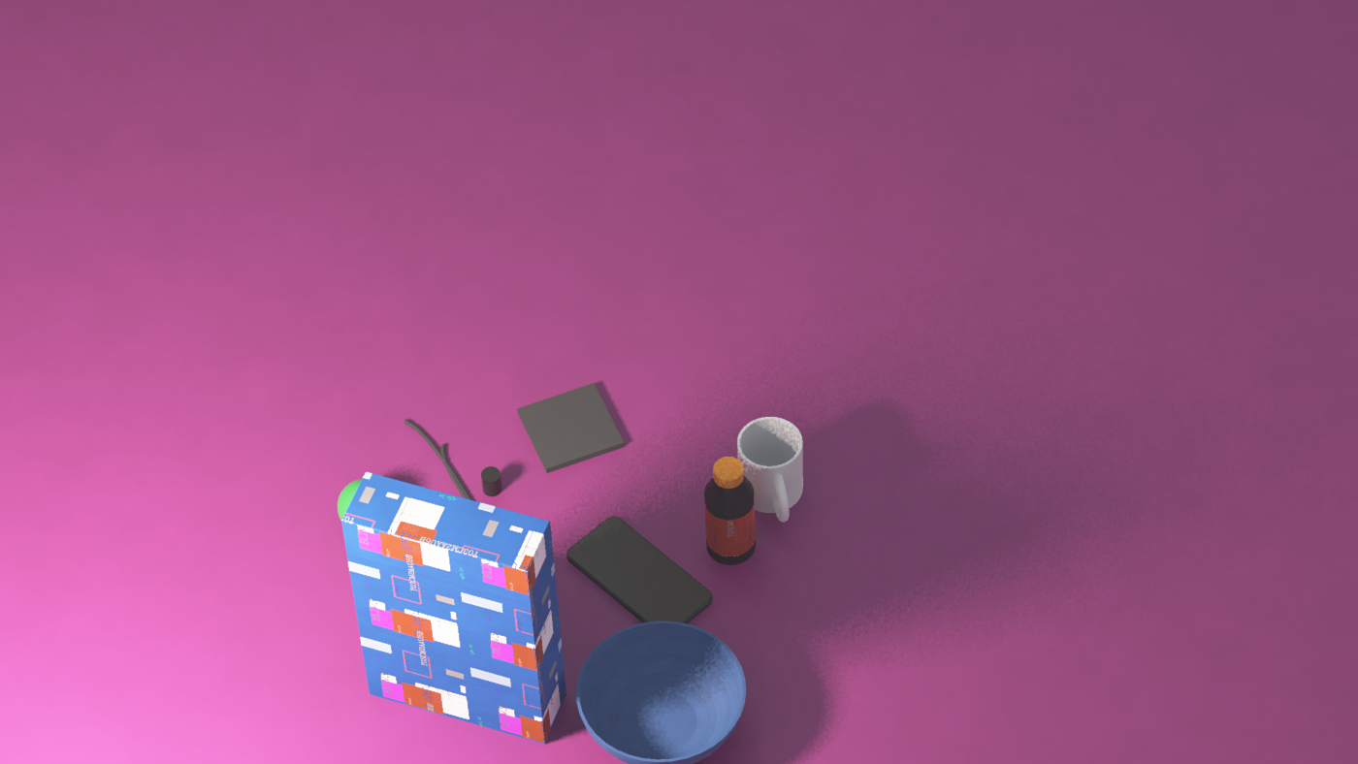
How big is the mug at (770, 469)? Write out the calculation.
True size ≈ 9.7 cm
Edge pixels: (770, 417), (770, 512)
Size in the image = 512 - 417 = 95 px
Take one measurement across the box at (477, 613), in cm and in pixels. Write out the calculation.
True size ≈ 20.7 cm
Edge pixels: (351, 579), (559, 635)
Size in the image = √((559 - 351)² + (635 - 579)²) = 215 px
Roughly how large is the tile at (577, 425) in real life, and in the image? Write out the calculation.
True size ≈ 8.6 cm
Edge pixels: (532, 441), (610, 414)
Size in the image = √((610 - 532)² + (441 - 414)²) = 83 px
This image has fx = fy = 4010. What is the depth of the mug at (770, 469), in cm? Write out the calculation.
Depth = focal length · true size / size in the image = 4010 · 9.7 / 95 = 409.4 cm
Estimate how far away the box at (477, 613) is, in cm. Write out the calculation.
Depth = focal length · true size / size in the image = 4010 · 20.7 / 215 = 386.1 cm
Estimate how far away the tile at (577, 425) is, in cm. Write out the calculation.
Depth = focal length · true size / size in the image = 4010 · 8.6 / 83 = 415.5 cm
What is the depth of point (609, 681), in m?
3.948
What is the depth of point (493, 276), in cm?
430.6
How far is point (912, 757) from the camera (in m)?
3.908
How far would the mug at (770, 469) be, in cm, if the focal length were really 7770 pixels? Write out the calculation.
Depth = focal length · true size / size in the image = 7770 · 9.7 / 95 = 793.4 cm
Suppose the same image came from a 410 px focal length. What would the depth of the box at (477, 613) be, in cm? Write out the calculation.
Depth = focal length · true size / size in the image = 410 · 20.7 / 215 = 39.5 cm
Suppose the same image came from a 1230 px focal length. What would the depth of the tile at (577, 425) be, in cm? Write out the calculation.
Depth = focal length · true size / size in the image = 1230 · 8.6 / 83 = 127.4 cm
